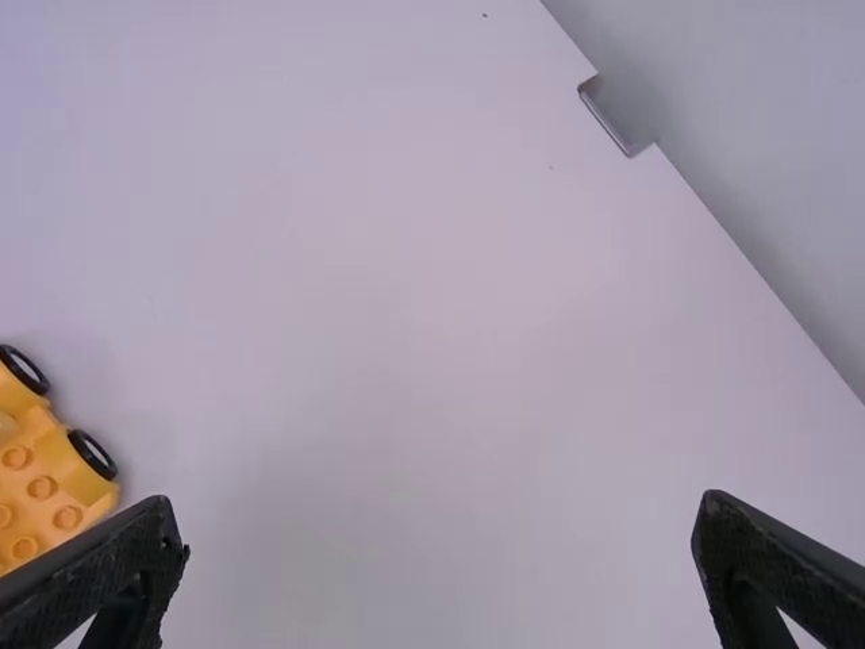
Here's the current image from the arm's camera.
lateral correction for the yellow car:
Left.
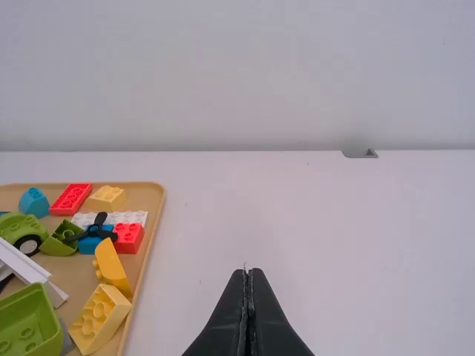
lateral correction for the pale yellow block located at x=107, y=199:
Left.
